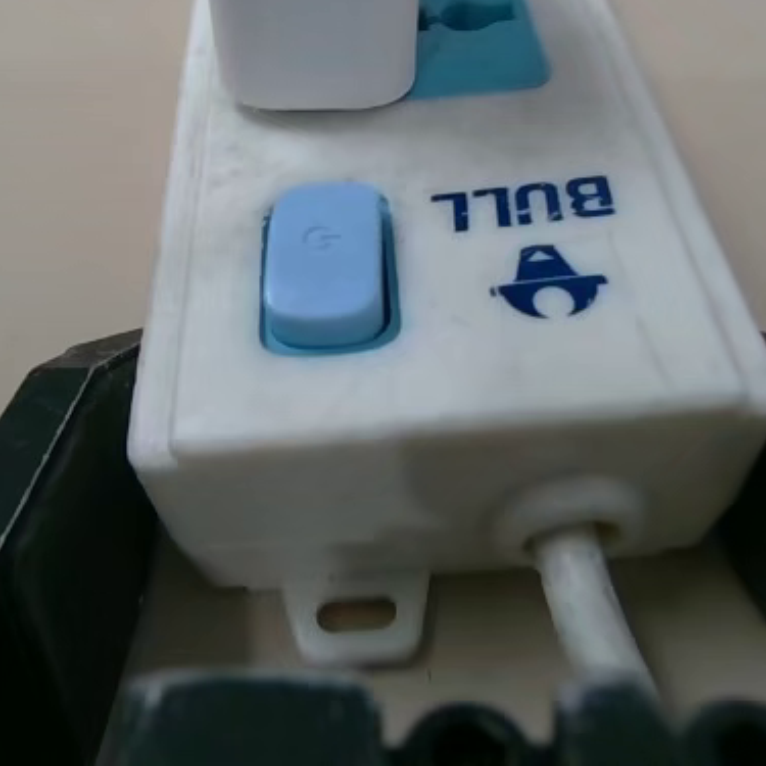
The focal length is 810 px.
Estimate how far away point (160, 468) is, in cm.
6.7
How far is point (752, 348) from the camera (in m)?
0.069
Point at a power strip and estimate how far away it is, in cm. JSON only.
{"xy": [570, 376], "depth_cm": 6.7}
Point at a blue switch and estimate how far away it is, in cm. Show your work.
Location: (321, 286)
Edge pixels: (264, 265), (383, 265)
Span in the image = 383 - 264 = 119 px
Real span ≈ 1.1 cm
Depth = focal length · real span / span in the image = 810 · 1.1 / 119 = 7.5 cm
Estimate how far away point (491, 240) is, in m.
0.078
